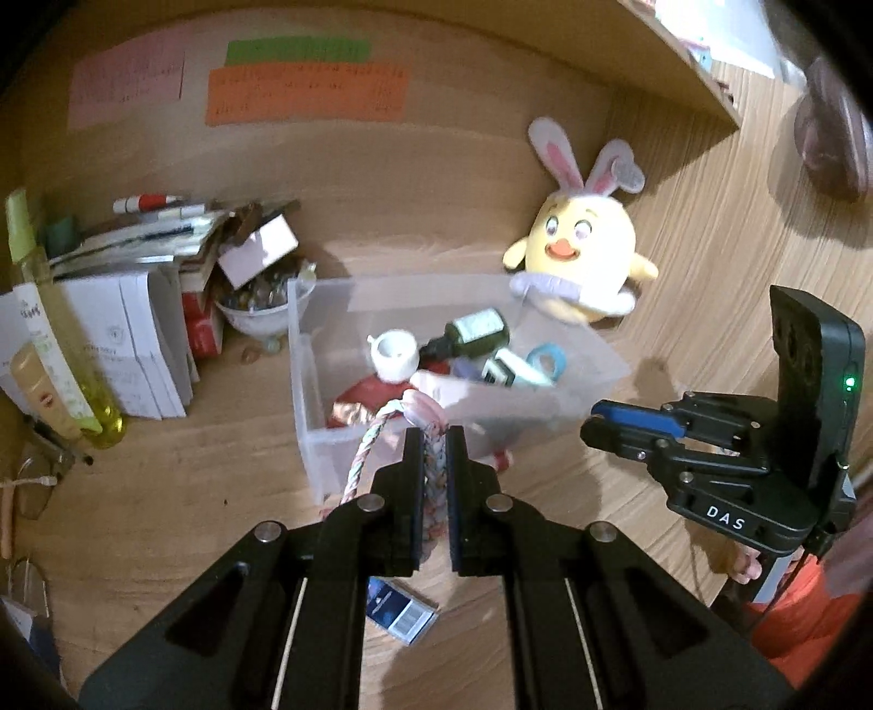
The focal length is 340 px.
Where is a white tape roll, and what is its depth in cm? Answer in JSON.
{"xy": [392, 351], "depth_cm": 28.1}
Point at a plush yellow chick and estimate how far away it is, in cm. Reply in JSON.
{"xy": [580, 240], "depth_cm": 36.0}
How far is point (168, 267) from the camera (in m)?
0.174
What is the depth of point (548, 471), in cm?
25.2
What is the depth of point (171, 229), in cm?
18.3
